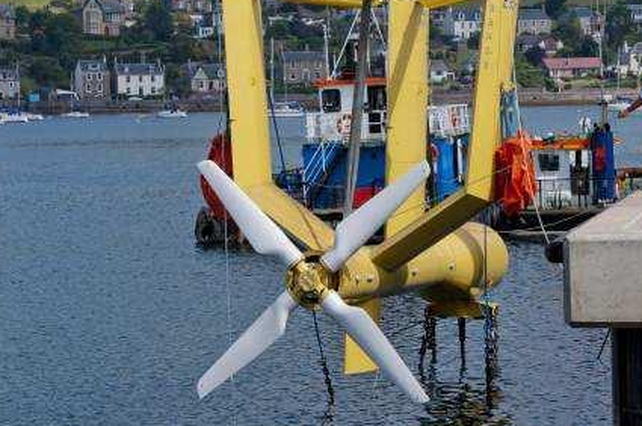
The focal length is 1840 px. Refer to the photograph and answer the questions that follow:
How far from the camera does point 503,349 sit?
44955 millimetres

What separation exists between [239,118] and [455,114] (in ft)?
163

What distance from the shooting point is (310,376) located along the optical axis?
41353mm

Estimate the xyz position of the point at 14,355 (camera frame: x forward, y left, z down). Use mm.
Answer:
(48149, 8012, 3730)

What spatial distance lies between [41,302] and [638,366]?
40.3 m

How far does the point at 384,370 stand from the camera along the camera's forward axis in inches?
1076

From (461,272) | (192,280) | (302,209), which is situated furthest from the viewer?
(192,280)

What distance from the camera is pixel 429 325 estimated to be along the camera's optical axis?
143 feet

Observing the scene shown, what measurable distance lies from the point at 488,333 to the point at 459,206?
11987mm

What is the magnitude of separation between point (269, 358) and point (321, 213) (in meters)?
26.1

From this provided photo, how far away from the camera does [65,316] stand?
189 ft

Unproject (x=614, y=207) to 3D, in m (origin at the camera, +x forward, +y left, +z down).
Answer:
(27.17, -4.32, -0.08)

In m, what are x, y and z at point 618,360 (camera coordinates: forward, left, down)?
(24.01, -3.88, 1.92)

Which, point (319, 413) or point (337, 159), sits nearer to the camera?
point (319, 413)

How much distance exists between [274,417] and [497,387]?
17.9 feet

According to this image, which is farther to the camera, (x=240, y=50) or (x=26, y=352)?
(x=26, y=352)

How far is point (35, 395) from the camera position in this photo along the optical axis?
41.3 m

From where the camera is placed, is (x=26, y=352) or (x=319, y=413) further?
(x=26, y=352)

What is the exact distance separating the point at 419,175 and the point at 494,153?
3216 millimetres

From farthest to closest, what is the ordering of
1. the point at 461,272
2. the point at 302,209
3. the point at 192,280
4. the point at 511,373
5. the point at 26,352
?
1. the point at 192,280
2. the point at 26,352
3. the point at 511,373
4. the point at 461,272
5. the point at 302,209

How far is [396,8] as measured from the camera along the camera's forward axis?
33962 mm

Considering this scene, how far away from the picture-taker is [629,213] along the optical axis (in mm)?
25681

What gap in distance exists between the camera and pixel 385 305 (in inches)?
2096
